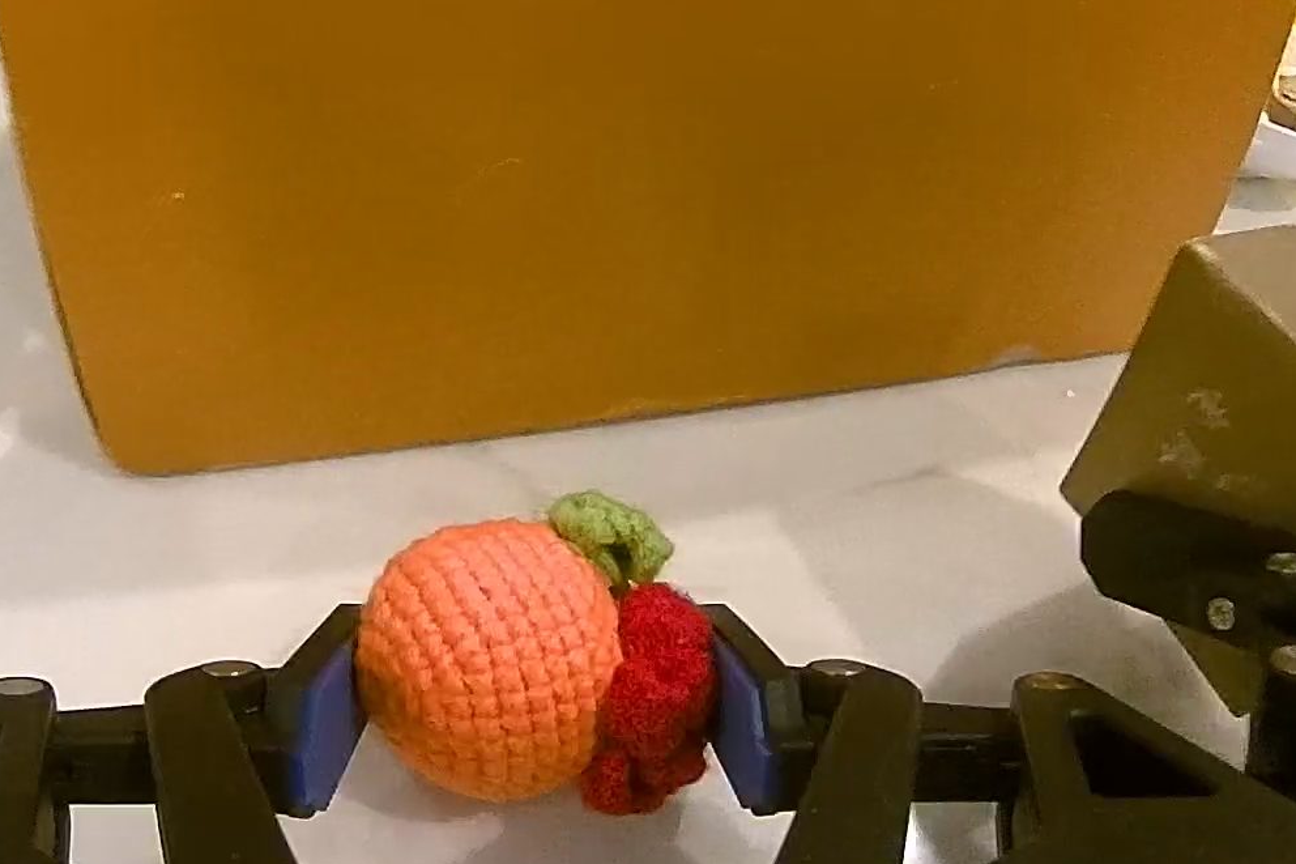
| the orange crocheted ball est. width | 3.4 cm |
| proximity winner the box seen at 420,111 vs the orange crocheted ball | The orange crocheted ball |
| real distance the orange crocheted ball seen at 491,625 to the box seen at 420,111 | 8.5 cm |
